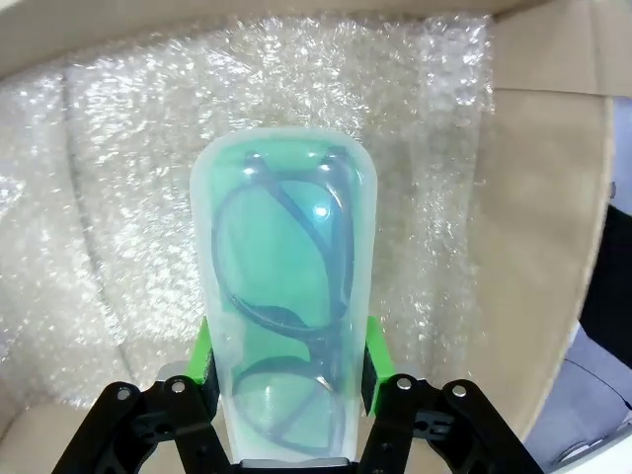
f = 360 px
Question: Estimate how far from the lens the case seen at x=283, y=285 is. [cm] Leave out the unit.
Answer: 11.1

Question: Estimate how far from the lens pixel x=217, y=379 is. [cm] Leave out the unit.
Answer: 11.8

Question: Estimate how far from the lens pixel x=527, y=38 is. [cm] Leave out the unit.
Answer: 11.2

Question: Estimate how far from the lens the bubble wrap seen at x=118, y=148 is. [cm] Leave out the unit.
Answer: 16.3

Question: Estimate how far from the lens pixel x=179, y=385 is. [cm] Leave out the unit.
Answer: 9.6

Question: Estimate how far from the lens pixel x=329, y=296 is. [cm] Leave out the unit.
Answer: 11.3

